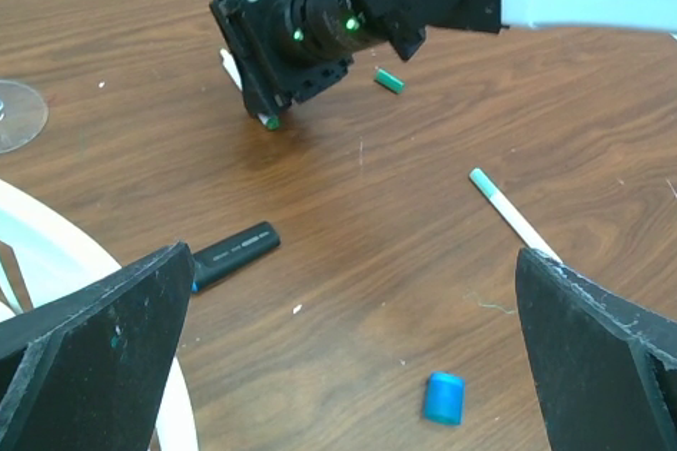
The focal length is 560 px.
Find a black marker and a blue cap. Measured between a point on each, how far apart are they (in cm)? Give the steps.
Black marker: at (216, 261), depth ~ 40.9 cm
Blue cap: at (445, 394), depth ~ 39.2 cm
Gap across the image ~ 19.0 cm
Depth gap = 40.9 - 39.2 = 1.7 cm
Straight-line distance = sqrt(gap across the image**2 + depth gap**2) = sqrt(19.0**2 + 1.7**2) = 19.1 cm
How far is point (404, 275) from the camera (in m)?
0.46
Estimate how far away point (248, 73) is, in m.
0.44
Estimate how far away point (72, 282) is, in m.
0.25
